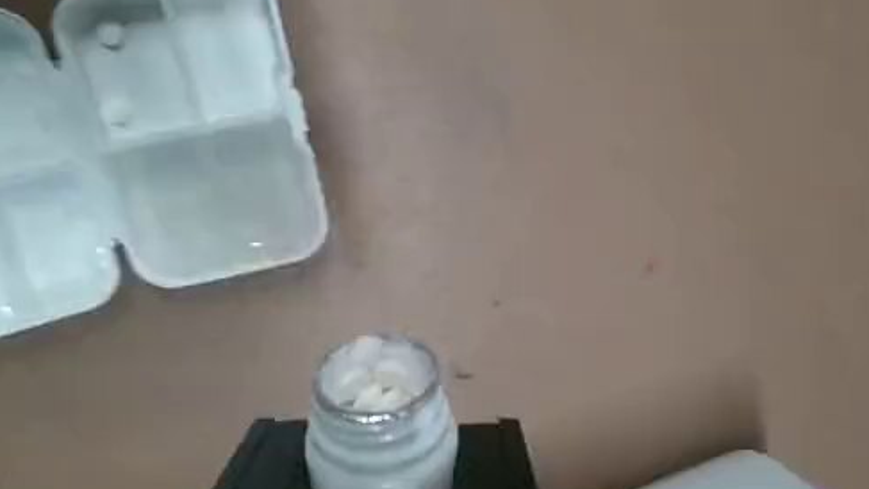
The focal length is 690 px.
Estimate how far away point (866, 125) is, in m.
0.341
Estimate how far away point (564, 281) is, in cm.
32.2
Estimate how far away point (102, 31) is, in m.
0.235
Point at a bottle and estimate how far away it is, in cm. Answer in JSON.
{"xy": [382, 429], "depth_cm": 11.4}
